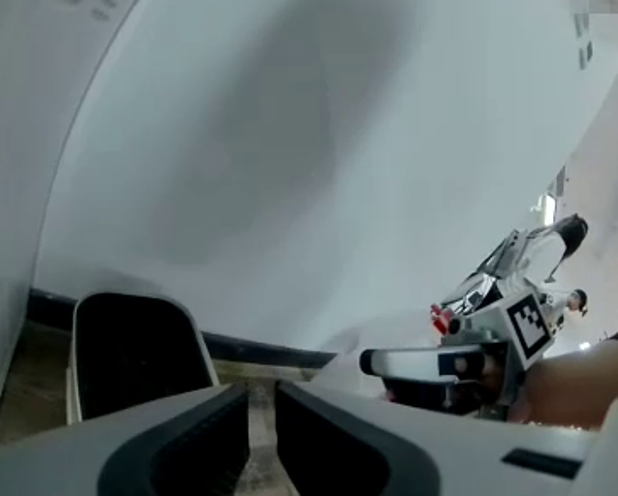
The photo places the container @ (131, 351) at a depth of 36.9 cm.
In this image, the depth of the spot at pixel (249, 203) is roughly 40.5 cm.
From the viewpoint of this photo, the spot at pixel (341, 121) is 38.8 cm away.
Measured from the camera, the spot at pixel (263, 268) is 50.2 cm away.
